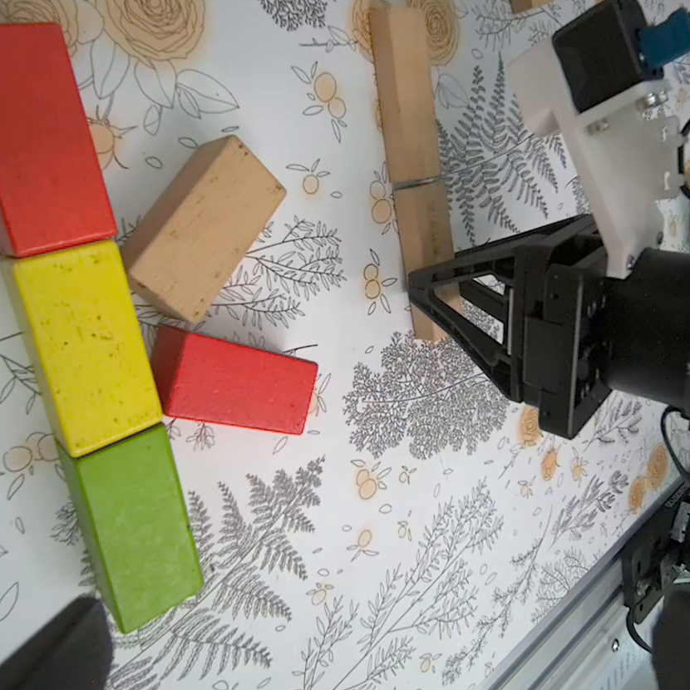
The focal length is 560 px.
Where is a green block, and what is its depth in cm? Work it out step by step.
Position in the image: (124, 485)
Endpoints: (113, 443), (157, 616)
Span in pixels = √((157 - 113)² + (616 - 443)²) = 179 px
Real span ≈ 6.0 cm
Depth = focal length · real span / span in pixels = 560 · 6.0 / 179 = 18.8 cm
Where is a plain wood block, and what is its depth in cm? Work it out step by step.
Position in the image: (207, 218)
Endpoints: (148, 302), (252, 154)
Span in pixels = √((252 - 148)² + (302 - 154)²) = 181 px
Real span ≈ 6.1 cm
Depth = focal length · real span / span in pixels = 560 · 6.1 / 181 = 18.9 cm
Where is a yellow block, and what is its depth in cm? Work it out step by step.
Position in the image: (68, 288)
Endpoints: (58, 251), (113, 441)
Span in pixels = √((113 - 58)² + (441 - 251)²) = 198 px
Real span ≈ 5.8 cm
Depth = focal length · real span / span in pixels = 560 · 5.8 / 198 = 16.4 cm
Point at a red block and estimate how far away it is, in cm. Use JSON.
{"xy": [7, 66], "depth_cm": 15.5}
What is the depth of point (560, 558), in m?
0.408
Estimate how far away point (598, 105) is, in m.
0.199
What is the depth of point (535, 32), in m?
0.350
